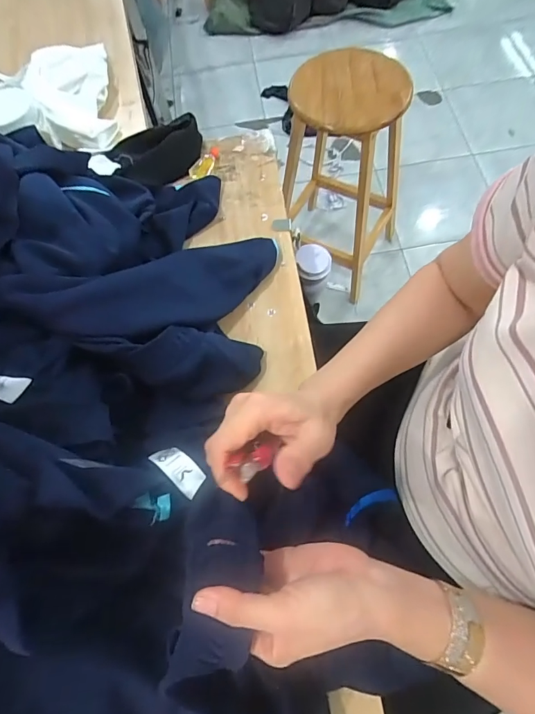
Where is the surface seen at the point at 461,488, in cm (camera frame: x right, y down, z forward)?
(17.0, 11.5, 36.7)

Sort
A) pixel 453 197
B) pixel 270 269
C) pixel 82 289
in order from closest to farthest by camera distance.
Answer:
pixel 82 289, pixel 270 269, pixel 453 197

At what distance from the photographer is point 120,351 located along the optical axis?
1.493ft

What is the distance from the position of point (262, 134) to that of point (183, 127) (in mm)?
129

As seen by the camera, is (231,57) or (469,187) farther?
(231,57)

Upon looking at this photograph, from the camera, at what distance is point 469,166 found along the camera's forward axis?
5.112ft

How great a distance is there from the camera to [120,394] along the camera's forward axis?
466mm

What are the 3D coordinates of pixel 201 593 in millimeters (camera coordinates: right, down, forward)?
(-41, 147, 260)

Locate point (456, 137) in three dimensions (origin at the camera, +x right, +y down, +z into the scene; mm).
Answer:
(736, -855, 1631)

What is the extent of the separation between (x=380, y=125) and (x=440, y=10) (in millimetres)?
1456

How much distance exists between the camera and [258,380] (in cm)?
53.7

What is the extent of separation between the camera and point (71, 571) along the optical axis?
14.77 inches

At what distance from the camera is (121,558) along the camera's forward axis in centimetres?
40.5

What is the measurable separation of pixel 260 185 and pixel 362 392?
1.438 feet

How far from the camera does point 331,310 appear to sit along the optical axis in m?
1.422

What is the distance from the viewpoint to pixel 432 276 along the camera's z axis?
396 millimetres

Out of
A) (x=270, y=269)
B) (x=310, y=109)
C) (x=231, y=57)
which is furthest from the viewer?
(x=231, y=57)

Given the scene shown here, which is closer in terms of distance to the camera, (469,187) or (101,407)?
(101,407)

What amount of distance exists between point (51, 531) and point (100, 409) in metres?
0.128

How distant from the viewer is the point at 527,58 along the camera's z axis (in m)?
1.694

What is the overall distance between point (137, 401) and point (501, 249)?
38.1 cm

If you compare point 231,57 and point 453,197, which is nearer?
point 453,197

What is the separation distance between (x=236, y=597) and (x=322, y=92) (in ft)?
3.279
